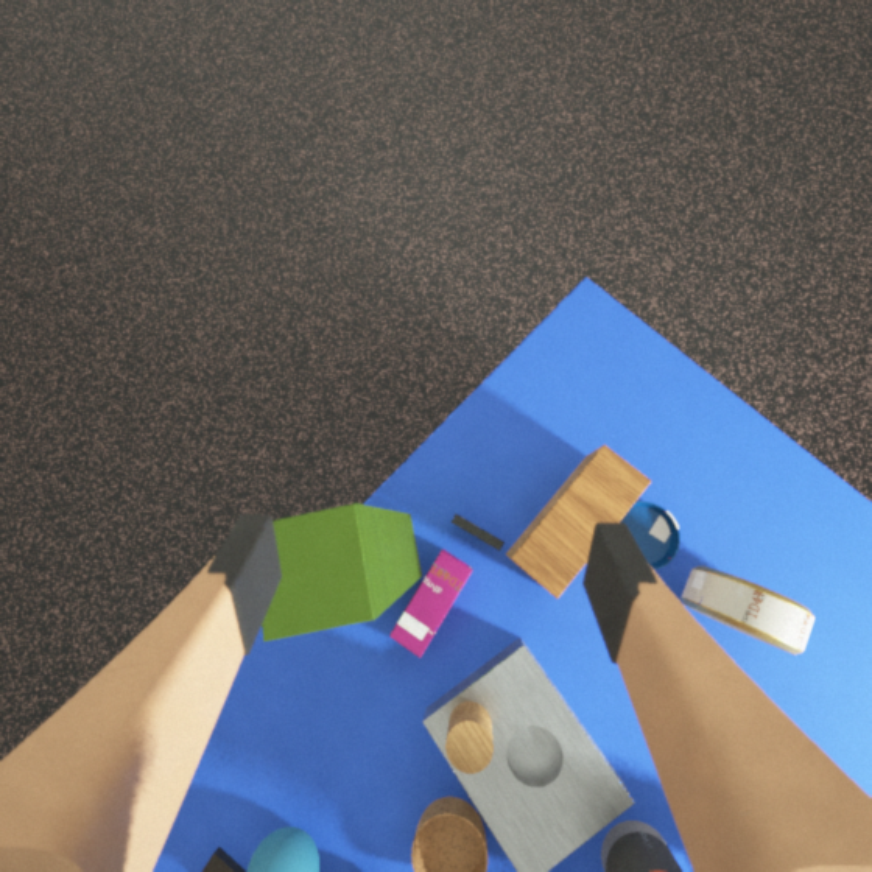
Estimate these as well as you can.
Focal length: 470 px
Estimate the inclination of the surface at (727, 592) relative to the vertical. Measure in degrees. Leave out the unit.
45
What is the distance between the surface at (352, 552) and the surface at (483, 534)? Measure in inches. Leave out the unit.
8
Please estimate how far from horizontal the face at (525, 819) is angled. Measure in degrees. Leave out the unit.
0
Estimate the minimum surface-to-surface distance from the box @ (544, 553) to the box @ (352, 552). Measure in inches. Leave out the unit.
3
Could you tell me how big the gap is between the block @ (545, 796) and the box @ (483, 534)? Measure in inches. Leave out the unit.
3
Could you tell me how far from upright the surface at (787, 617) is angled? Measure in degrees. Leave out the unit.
80
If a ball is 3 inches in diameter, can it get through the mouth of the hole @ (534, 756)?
Nope.
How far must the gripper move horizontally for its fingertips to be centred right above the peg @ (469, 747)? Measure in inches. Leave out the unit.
6
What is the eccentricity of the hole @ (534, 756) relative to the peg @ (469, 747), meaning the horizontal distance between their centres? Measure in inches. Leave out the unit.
2
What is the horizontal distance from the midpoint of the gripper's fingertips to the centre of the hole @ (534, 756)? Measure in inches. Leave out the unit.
7
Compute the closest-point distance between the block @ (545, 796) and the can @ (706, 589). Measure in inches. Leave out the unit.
5
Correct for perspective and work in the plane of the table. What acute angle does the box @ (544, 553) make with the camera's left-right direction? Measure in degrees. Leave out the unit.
49
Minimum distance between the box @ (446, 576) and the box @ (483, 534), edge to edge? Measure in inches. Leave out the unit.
1
